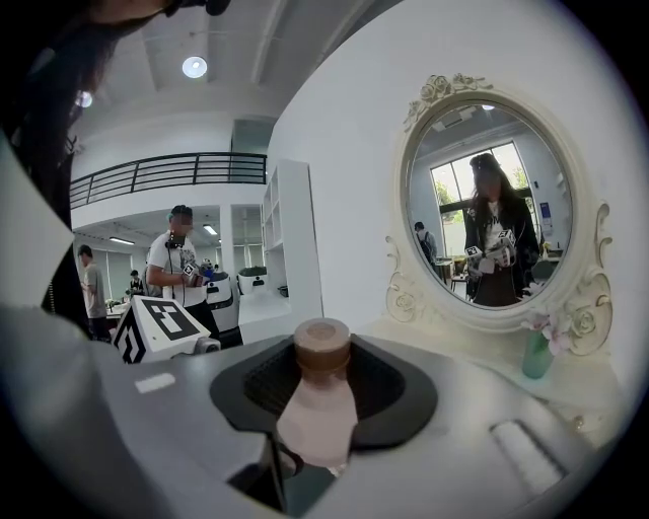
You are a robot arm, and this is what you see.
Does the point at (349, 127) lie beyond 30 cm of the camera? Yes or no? yes
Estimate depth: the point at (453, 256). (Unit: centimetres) 35.1
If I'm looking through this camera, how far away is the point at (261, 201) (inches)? 117.0
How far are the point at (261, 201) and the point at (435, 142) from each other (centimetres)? 323.6
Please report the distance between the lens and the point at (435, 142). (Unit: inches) 13.0
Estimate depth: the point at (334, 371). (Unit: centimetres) 8.6
